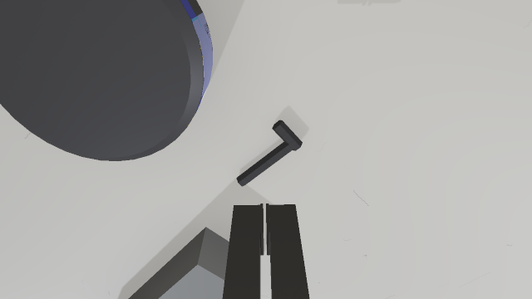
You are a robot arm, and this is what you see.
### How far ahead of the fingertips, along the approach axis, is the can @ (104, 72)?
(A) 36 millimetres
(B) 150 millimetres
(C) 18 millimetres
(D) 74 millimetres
C

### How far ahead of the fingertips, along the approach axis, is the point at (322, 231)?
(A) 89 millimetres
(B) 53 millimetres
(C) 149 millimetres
B

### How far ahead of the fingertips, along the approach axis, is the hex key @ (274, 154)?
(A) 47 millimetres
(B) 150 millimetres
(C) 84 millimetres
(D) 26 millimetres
A

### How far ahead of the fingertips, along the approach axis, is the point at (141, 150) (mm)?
18 millimetres.

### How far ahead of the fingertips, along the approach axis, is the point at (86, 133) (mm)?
18 millimetres.

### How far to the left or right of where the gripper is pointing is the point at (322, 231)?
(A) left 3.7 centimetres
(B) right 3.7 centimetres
B

